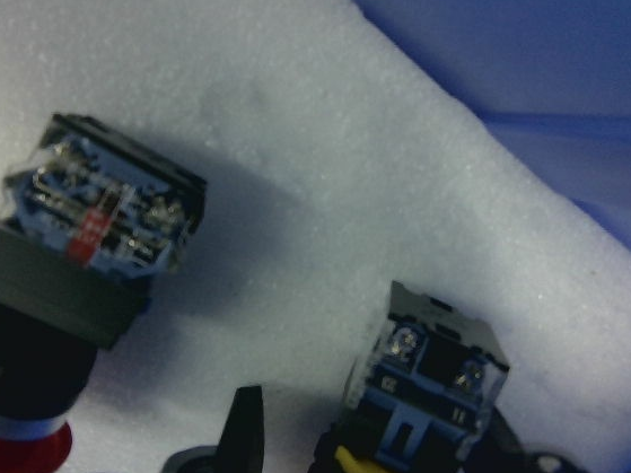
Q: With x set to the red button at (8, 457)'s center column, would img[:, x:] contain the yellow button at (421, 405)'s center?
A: yes
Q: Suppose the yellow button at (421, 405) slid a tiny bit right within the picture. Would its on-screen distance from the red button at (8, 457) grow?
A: yes
